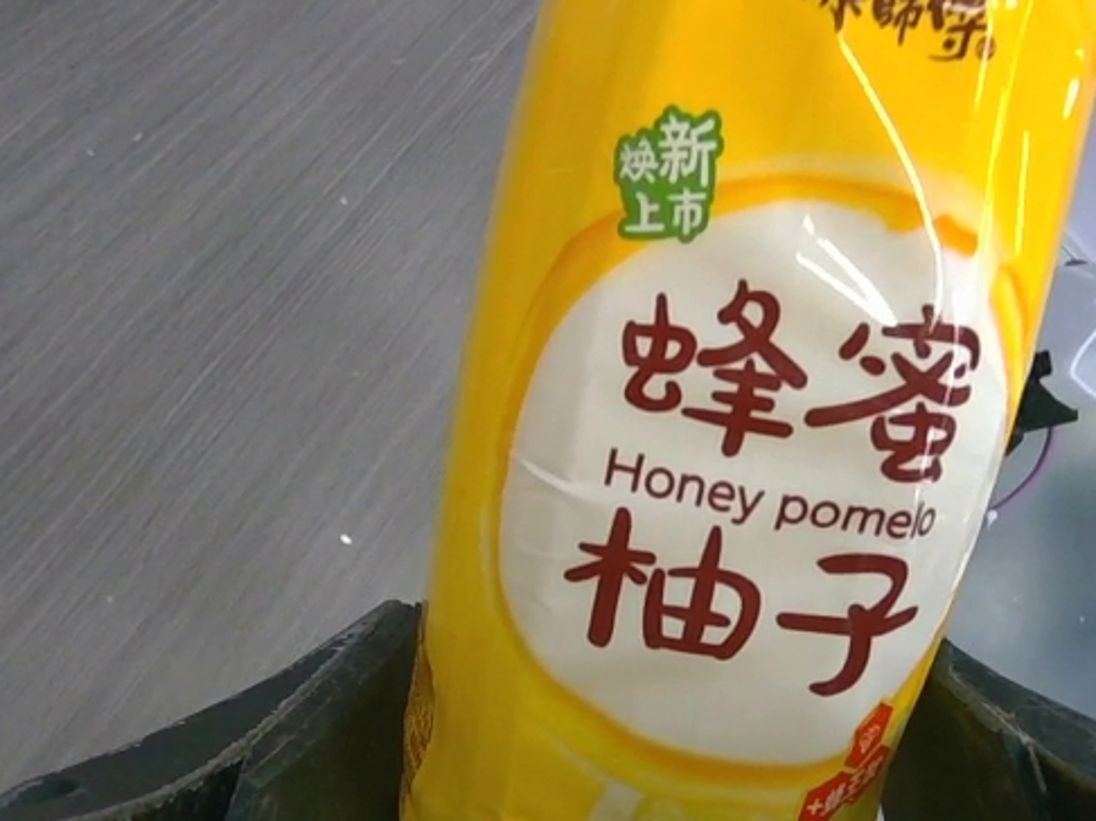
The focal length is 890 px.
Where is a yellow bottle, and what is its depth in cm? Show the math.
Position in the image: (731, 533)
Endpoints: (451, 436), (967, 559)
Size in pixels = sqrt((967 - 451)^2 + (559 - 436)^2) = 530 px
Actual size: about 5.9 cm
Distance = focal length * actual size / size in pixels = 890 * 5.9 / 530 = 9.9 cm
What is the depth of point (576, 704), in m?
0.10
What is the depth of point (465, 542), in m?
0.10
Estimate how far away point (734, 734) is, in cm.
9.5
